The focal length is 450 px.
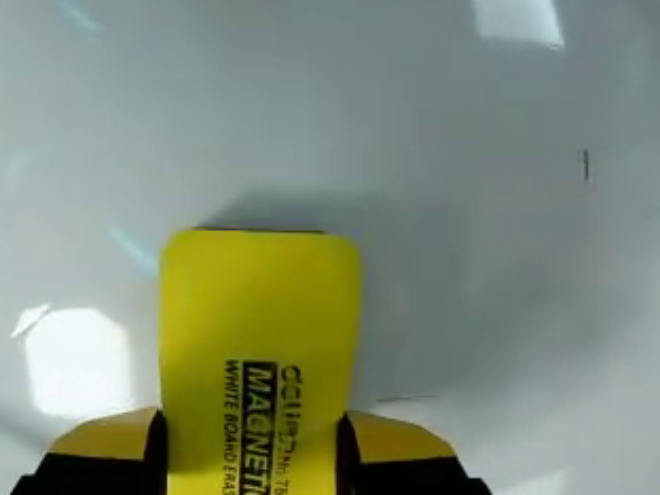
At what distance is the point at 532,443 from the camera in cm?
14.7

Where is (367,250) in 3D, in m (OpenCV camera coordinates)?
(0.011, 0.001, 0.136)

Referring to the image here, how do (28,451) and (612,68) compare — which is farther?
(612,68)

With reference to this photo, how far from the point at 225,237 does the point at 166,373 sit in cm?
3.6

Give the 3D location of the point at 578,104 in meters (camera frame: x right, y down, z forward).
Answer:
(0.097, -0.051, 0.145)

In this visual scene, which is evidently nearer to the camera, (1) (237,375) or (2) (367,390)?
(1) (237,375)

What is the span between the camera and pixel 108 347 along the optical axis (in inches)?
4.96

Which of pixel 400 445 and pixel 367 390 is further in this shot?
pixel 367 390

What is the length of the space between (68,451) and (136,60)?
0.116 meters

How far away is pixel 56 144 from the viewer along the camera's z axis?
4.77 inches

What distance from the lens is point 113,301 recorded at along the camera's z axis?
0.412 ft

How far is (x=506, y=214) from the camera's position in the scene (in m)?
0.142

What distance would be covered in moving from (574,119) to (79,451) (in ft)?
0.600

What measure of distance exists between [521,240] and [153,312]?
0.122m

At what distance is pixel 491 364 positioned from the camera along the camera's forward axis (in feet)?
0.469

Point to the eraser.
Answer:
(259,320)

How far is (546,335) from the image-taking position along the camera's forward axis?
0.478 ft

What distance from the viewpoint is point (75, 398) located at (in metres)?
0.125
